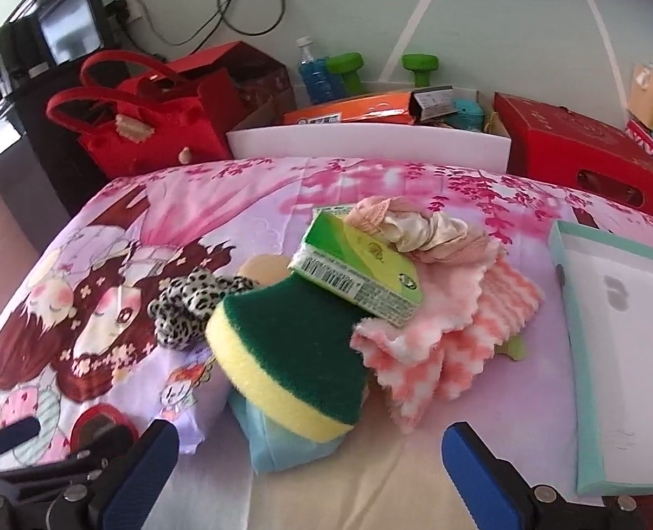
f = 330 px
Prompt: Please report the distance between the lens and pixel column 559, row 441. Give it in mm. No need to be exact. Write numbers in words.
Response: One hundred forty-four millimetres

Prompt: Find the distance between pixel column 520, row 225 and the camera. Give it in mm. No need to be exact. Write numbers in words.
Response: Two hundred ninety-five millimetres

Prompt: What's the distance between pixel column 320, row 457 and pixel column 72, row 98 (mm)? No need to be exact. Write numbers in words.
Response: Four hundred sixty-nine millimetres

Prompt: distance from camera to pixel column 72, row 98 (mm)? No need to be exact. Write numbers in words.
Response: Two hundred ninety-two millimetres

